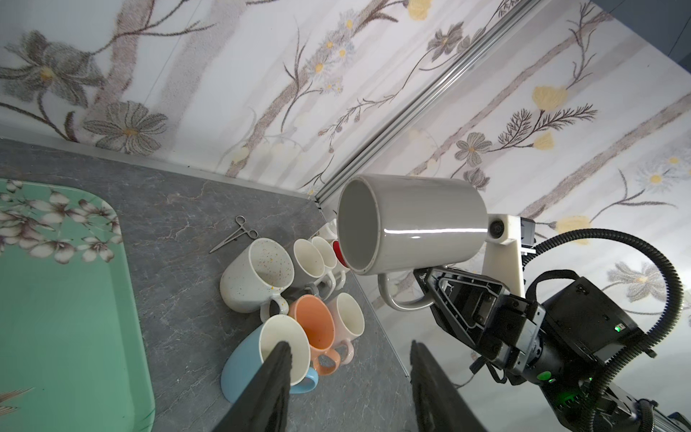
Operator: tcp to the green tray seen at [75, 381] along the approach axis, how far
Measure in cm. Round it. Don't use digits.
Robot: Eight centimetres
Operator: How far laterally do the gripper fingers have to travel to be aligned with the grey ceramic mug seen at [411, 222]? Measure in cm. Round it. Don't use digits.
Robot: Five centimetres to the right
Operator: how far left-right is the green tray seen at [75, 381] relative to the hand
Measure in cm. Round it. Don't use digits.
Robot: Twenty-six centimetres to the left
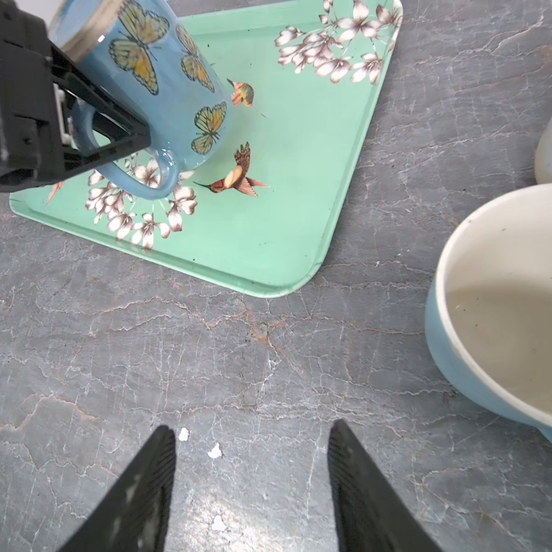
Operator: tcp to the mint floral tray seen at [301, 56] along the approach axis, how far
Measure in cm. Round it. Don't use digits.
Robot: Thirty-three centimetres
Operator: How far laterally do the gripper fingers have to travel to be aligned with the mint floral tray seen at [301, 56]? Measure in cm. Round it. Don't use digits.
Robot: Six centimetres to the right
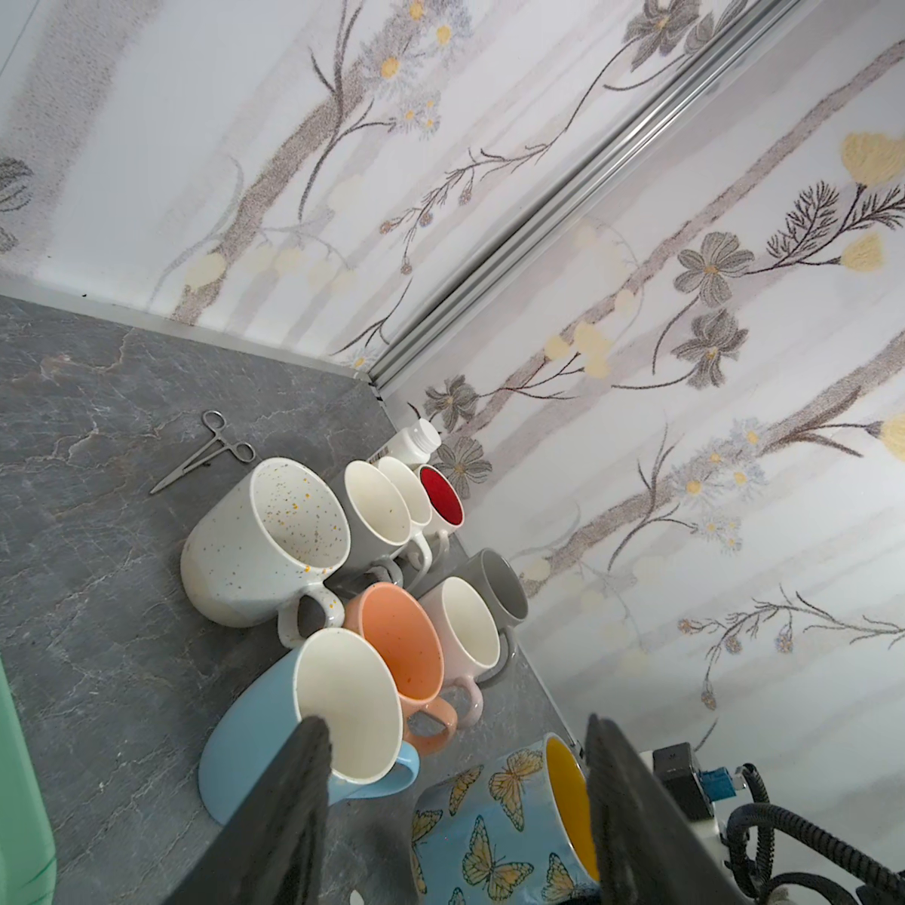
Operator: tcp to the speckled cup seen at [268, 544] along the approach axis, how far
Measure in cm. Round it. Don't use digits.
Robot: Twenty centimetres
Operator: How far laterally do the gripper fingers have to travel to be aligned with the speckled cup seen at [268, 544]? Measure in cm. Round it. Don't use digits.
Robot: Twelve centimetres to the left
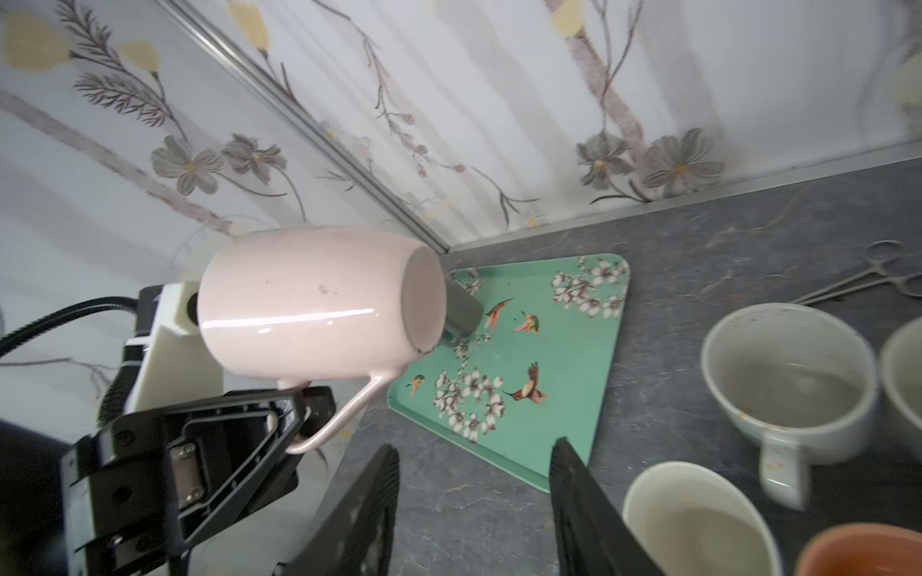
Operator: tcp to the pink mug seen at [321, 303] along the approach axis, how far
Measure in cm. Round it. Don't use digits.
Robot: Six centimetres
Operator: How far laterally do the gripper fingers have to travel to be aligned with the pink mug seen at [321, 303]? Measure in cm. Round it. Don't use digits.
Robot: Six centimetres to the left
